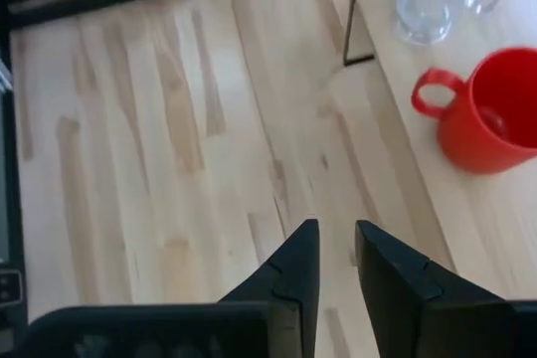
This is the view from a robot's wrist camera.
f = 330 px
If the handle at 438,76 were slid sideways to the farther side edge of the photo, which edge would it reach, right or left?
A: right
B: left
B

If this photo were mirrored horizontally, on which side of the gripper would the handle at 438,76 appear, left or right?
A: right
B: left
B

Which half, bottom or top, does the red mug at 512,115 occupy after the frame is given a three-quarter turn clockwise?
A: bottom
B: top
B

